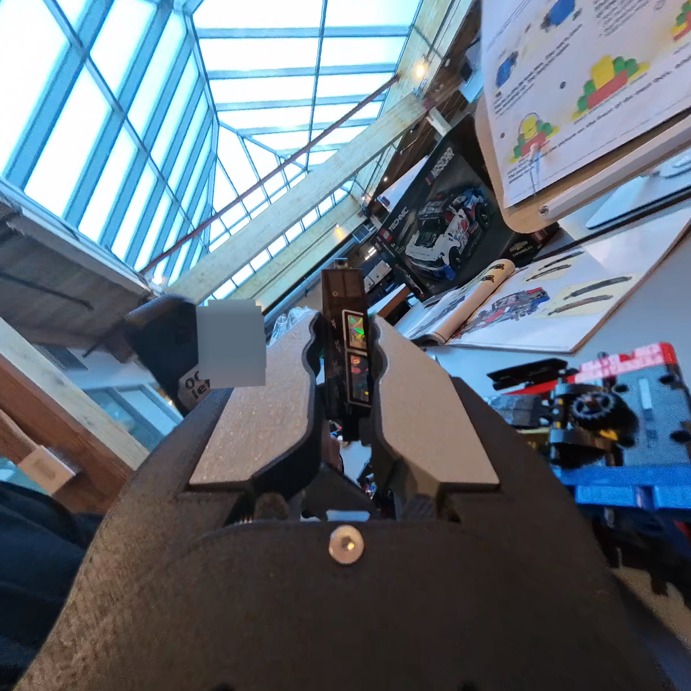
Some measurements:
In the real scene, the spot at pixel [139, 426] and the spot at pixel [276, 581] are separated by 205in, point to point.
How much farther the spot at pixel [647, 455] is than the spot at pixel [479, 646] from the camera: 3in.
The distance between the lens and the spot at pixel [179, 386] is 8in.
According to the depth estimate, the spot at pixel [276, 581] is 2in from the camera.
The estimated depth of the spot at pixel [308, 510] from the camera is 6in.
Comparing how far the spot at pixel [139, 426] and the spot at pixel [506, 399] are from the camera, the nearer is the spot at pixel [506, 399].
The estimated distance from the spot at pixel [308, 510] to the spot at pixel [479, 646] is 5in.
